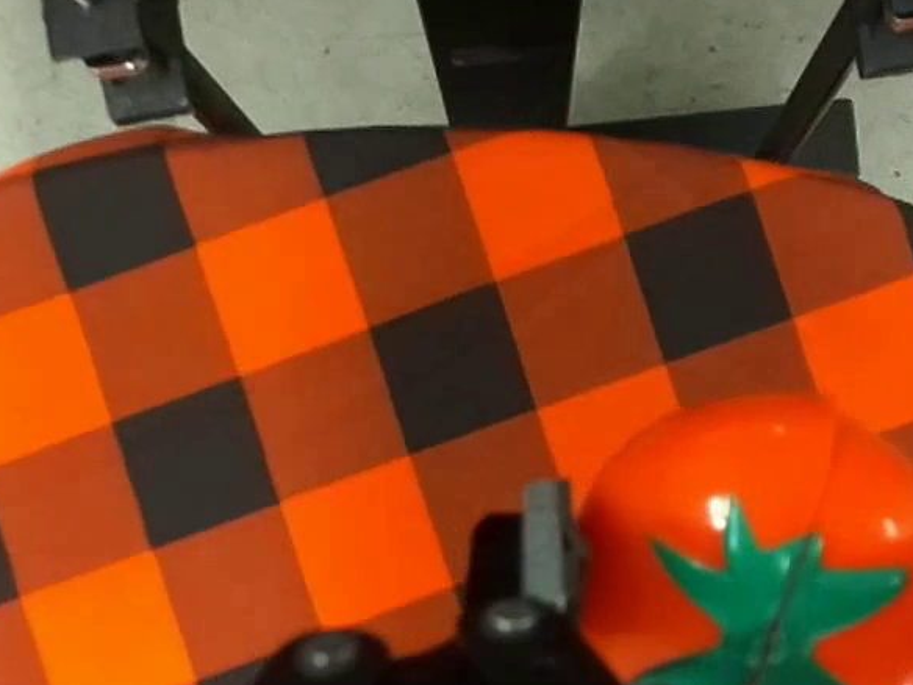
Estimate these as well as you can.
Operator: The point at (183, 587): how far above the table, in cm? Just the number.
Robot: 0.0
